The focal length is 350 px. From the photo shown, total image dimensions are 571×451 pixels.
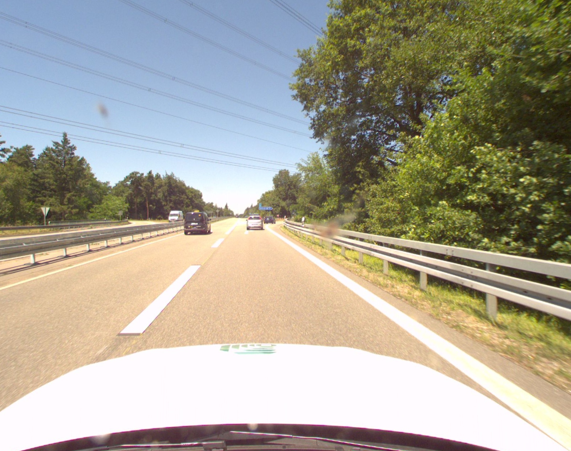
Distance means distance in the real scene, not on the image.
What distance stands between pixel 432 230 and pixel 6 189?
67.6 metres

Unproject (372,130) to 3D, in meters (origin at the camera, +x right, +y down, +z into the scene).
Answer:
(5.24, -5.83, 22.25)

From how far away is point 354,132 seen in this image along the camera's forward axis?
22.1 metres

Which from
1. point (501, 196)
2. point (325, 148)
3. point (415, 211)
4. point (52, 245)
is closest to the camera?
point (501, 196)

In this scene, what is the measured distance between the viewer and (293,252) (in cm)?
1387

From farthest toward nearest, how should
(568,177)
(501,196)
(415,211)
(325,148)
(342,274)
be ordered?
(325,148)
(415,211)
(342,274)
(501,196)
(568,177)

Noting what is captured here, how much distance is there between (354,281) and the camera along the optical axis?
805 centimetres

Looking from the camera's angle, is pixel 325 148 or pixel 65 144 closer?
pixel 325 148

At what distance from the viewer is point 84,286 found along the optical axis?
23.6 ft

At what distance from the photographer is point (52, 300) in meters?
6.00

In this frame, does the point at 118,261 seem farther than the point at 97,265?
Yes

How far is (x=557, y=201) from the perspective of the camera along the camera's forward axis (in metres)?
6.09

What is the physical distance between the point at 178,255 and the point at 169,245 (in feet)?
16.5

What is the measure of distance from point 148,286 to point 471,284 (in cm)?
596

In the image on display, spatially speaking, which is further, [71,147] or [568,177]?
[71,147]

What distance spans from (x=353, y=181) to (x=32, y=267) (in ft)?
55.8

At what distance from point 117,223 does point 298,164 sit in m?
43.9

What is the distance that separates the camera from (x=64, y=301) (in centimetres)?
592

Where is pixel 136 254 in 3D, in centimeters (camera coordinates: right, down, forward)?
(-614, 117, 1356)

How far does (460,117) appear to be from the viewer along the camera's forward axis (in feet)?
29.6

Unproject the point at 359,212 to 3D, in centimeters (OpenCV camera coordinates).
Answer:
(370, -67, 1863)

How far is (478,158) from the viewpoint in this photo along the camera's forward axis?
23.7ft

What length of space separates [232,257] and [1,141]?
74.0 m
